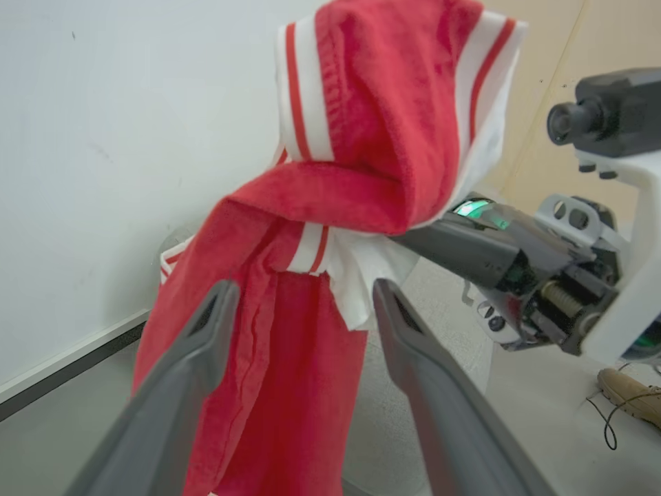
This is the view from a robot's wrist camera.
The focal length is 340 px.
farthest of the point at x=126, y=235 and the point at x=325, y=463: The point at x=126, y=235.
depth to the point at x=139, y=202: 24.3 inches.
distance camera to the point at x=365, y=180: 4.5 inches.
